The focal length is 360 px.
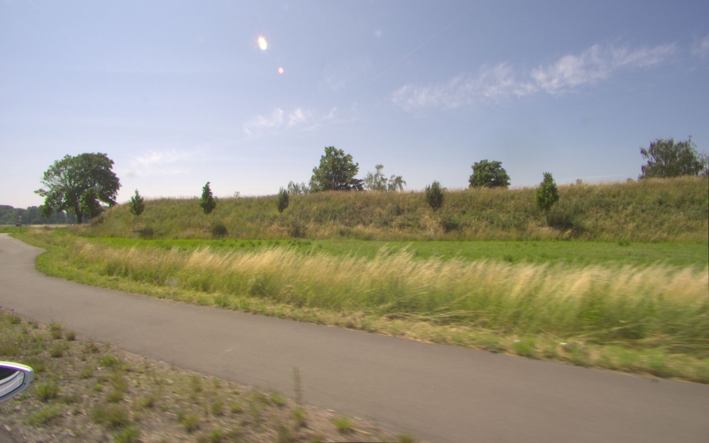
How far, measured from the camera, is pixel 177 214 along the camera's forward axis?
50644 mm

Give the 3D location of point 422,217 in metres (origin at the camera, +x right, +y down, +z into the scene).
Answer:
(7.92, -1.19, 42.47)

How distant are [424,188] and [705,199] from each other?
94.0 feet

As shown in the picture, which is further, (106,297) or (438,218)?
(438,218)

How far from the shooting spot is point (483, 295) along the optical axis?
22.7 ft

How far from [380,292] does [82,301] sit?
7.03 m

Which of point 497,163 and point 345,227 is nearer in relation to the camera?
point 345,227

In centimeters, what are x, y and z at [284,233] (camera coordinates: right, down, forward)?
(-830, 54, 4282)

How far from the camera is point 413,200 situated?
4558cm

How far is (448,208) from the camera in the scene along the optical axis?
43.2 m

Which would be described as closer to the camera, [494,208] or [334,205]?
[494,208]

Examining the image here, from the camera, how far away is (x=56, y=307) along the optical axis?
7936mm

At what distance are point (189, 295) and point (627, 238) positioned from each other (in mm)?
39296

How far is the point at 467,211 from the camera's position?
4230 cm

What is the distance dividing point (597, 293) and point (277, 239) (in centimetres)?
3799

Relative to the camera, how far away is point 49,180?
77401 mm

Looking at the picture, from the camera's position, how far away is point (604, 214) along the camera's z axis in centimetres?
3799

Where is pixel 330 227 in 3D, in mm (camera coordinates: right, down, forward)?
(-2909, -134, 42804)

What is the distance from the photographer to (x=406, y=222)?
41.8 meters

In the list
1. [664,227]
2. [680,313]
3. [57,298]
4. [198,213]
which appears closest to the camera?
[680,313]

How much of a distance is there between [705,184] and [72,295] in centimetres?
5512

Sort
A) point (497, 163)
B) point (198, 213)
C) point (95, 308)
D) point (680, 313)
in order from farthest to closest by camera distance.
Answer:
point (497, 163) → point (198, 213) → point (95, 308) → point (680, 313)

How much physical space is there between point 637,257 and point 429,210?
24.1m
